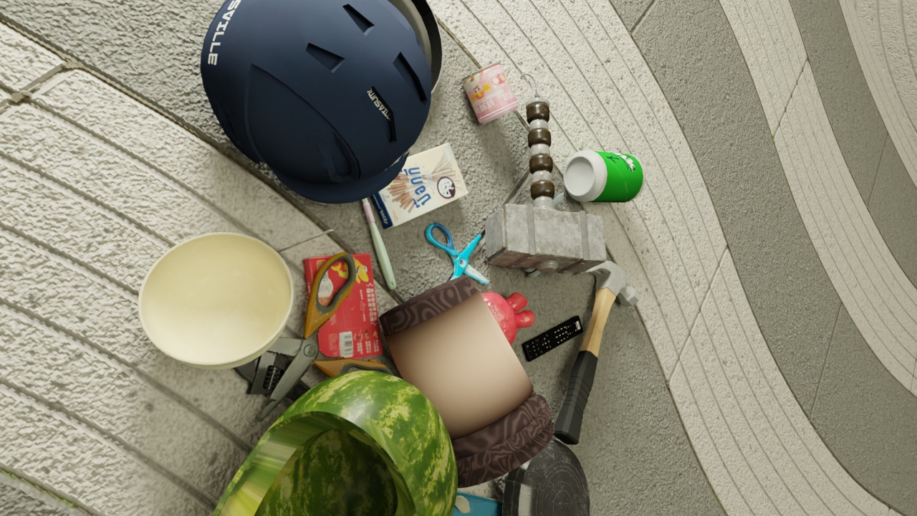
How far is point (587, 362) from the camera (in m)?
1.062
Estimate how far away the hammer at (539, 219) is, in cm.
103.7
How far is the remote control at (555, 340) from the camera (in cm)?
106.9
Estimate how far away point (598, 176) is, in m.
1.102
